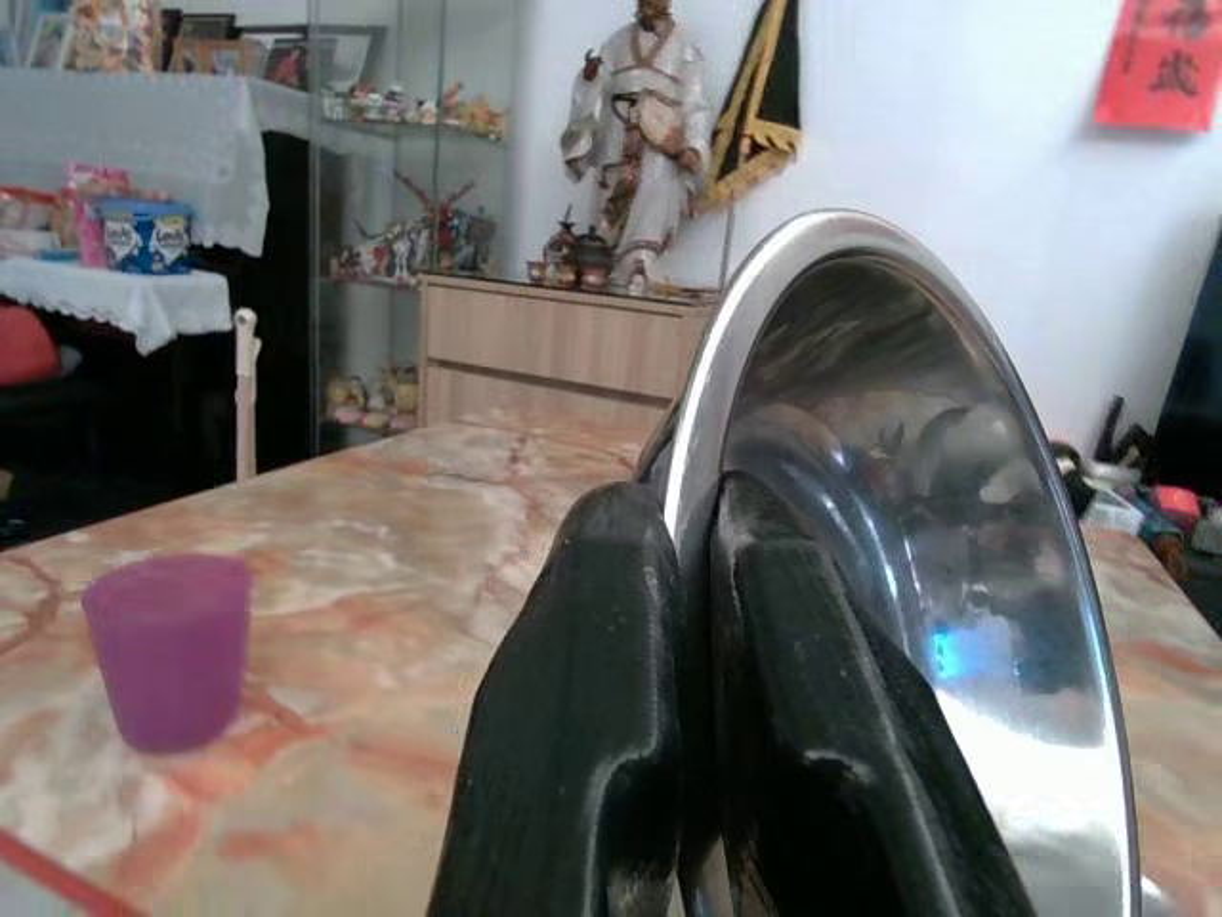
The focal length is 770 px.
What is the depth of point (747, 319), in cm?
10.4
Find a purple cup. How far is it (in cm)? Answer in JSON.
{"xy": [174, 652], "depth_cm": 35.4}
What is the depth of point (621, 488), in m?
0.089
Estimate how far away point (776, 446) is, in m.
0.180
